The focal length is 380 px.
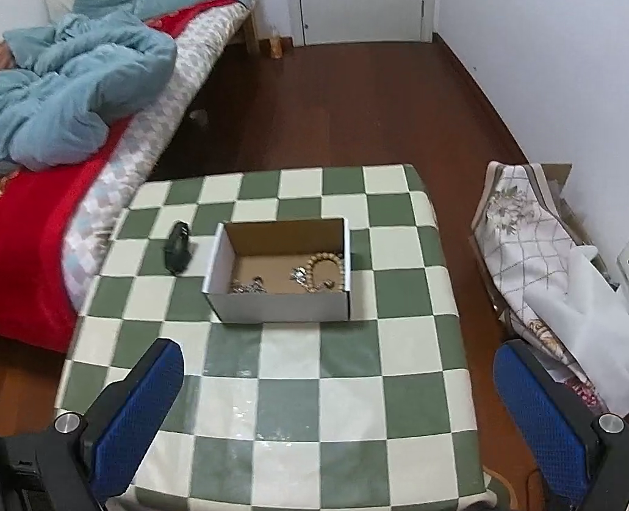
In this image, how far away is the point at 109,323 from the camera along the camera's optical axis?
515 millimetres

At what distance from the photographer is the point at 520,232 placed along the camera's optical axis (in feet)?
2.700

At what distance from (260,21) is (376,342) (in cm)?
234.1

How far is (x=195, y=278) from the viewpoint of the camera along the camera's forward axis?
556 mm

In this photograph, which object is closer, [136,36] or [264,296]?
[264,296]

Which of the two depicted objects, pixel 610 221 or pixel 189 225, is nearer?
pixel 189 225

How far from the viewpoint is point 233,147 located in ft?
5.072

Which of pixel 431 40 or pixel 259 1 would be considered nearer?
pixel 259 1

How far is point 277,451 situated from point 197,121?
1.635m

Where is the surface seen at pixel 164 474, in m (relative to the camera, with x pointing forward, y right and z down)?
(0.374, -0.184, 0.266)

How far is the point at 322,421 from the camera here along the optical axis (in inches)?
16.14

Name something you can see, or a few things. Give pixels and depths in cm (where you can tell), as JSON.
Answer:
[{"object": "wooden bead bracelet", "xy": [325, 269]}, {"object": "open cardboard box", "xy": [279, 272], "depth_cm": 55.0}]

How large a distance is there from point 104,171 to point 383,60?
1.851 metres

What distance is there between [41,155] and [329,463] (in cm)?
83.3

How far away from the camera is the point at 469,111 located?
5.256 feet

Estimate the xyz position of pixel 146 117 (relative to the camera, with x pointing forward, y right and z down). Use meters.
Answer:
(0.888, -0.455, -0.361)

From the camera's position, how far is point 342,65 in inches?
78.66

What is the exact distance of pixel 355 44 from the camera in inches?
87.38
